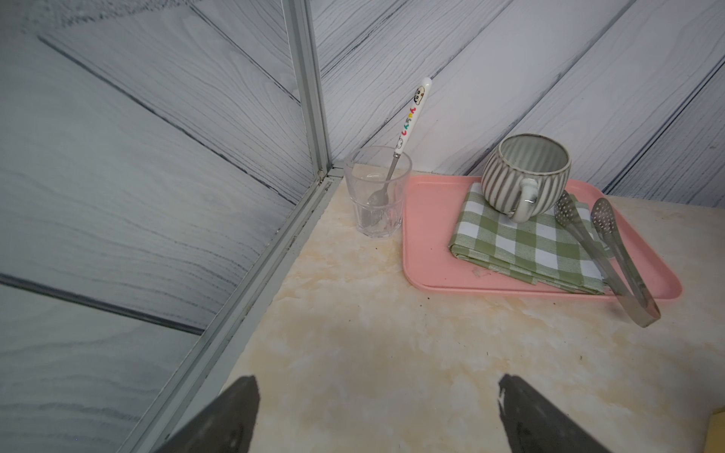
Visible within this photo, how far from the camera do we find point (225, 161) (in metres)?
0.311

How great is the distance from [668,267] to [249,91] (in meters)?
0.551

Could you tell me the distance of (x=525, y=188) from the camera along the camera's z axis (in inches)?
11.72

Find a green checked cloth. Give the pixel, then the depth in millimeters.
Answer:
(518,243), 318 millimeters

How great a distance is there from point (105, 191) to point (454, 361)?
32.6 cm

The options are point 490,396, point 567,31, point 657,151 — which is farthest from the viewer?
point 657,151

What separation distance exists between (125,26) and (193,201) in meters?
0.141

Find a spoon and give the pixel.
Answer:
(378, 196)

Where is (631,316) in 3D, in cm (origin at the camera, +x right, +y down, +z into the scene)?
(25.5, 6.9, 24.8)

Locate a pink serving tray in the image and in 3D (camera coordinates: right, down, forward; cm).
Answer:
(428, 219), at (8.2, -2.8, 36.8)

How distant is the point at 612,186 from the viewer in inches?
16.22

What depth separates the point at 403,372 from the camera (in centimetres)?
23.1

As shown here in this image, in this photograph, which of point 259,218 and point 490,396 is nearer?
point 490,396

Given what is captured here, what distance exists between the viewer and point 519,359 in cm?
23.8

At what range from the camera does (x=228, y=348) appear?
10.28 inches

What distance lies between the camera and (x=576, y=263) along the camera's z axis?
0.298 m

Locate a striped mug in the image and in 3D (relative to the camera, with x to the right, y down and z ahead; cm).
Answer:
[525,172], at (18.3, -7.6, 30.1)

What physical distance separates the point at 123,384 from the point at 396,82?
452mm

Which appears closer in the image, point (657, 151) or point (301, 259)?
point (301, 259)

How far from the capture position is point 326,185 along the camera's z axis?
460 mm

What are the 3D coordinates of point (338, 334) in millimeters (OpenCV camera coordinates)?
(-33, 89, 256)
